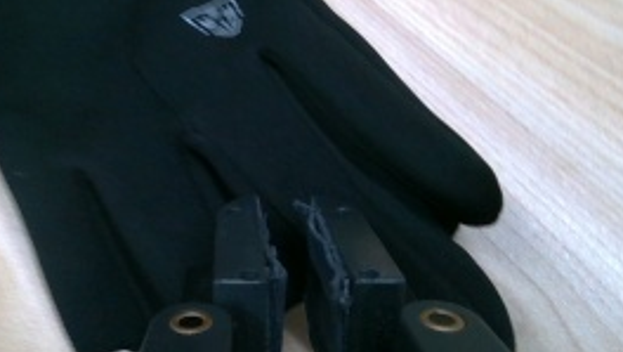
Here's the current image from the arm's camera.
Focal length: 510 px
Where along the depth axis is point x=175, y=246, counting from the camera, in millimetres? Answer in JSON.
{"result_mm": 125}
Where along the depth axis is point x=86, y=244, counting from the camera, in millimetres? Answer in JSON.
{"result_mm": 129}
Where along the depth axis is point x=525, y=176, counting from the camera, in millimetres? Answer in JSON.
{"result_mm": 142}
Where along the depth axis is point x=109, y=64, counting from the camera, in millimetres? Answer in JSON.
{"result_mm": 162}
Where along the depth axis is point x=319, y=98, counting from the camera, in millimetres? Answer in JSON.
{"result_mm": 143}
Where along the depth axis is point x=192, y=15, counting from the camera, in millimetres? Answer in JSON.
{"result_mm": 166}
